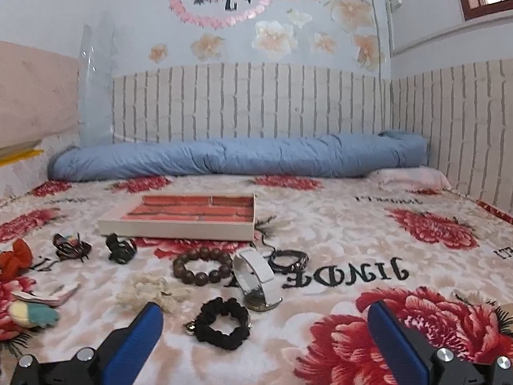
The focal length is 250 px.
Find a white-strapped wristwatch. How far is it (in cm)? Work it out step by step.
Position in the image: (255, 293)
Endpoints: (245, 248), (267, 310)
Apparent size = √((267 - 245)² + (310 - 248)²) = 66 px
Physical size ≈ 7.8 cm
Distance from the camera = focal length · physical size / apparent size = 250 · 7.8 / 66 = 29.5 cm
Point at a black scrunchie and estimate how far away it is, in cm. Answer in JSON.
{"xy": [215, 307], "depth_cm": 25.0}
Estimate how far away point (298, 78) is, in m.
1.297
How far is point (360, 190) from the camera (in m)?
0.889
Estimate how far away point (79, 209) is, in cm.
60.1
